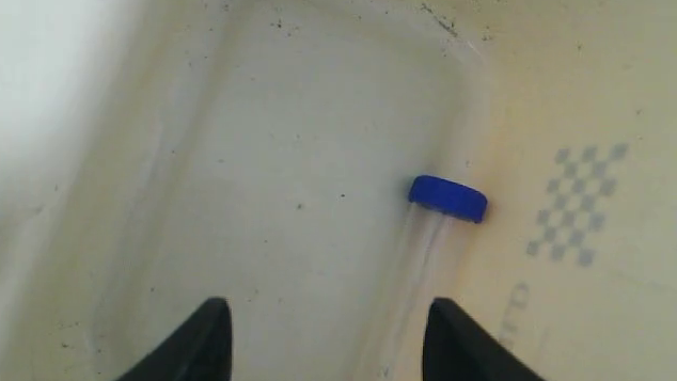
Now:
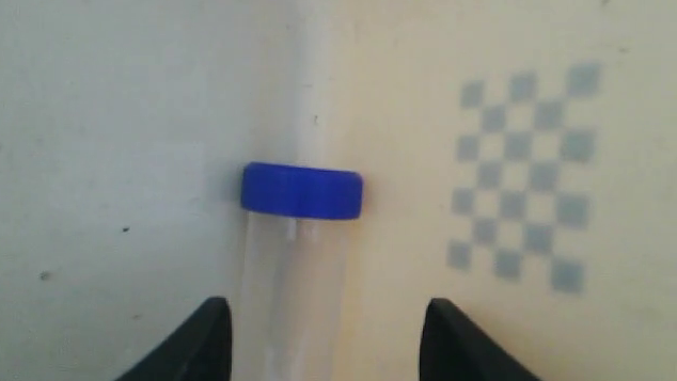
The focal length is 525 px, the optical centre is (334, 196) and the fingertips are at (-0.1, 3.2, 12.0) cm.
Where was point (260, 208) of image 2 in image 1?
[418, 201]
